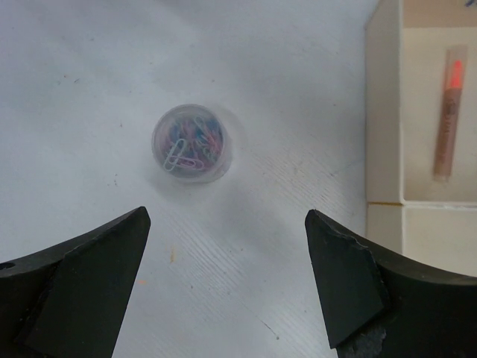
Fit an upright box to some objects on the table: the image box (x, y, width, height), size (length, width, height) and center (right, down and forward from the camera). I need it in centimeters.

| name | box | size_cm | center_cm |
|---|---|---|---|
| clear paper clip container | [152, 104, 80, 79] | [7.1, 6.0, 4.2] | [-4.1, -3.1, 25.7] |

